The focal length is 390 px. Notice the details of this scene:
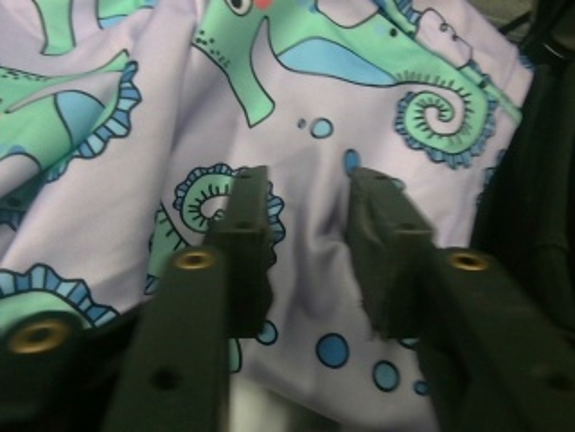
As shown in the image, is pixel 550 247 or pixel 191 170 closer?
pixel 191 170

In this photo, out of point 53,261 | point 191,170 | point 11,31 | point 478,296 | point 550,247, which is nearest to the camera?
point 478,296

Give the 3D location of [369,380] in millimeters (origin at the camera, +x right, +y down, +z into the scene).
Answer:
(19, 38, 90)

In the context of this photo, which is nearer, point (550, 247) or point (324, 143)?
point (324, 143)

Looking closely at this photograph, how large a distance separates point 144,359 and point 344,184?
6.9 centimetres

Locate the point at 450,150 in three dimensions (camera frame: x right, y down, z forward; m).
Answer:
(0.052, -0.021, 0.126)

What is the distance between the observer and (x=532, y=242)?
0.169 metres

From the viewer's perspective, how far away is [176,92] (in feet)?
0.388

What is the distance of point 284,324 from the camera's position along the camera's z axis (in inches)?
3.63

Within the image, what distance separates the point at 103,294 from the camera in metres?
0.089

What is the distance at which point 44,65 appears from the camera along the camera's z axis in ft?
0.404

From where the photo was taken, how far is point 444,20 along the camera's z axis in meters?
0.140

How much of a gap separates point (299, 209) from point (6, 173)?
8.1cm

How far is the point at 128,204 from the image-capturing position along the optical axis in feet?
0.350

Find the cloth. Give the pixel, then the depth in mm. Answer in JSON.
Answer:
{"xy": [79, 207], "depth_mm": 99}

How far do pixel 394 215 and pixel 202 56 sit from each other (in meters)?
0.084

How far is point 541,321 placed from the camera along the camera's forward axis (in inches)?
2.30
